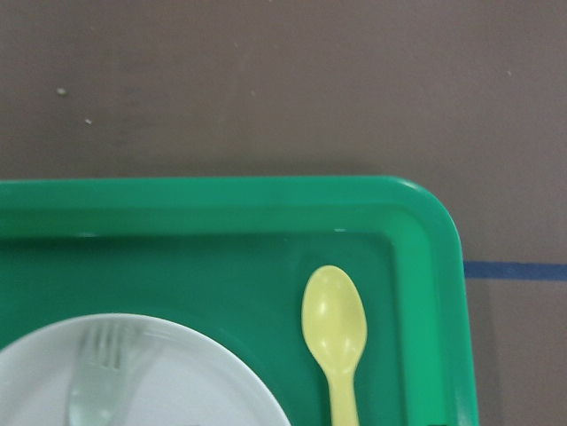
Give the depth of the spot at (400, 81) relative to the camera. (Unit: cm)
26.8 centimetres

If I'm looking through this camera, how far away is the spot at (229, 40) (cm)?
26.8 centimetres

Does the spot at (266, 240) fall at a range of less than 40 centimetres from the camera? (yes/no)
yes

the depth at the spot at (178, 306) (cm)?
23.4 centimetres

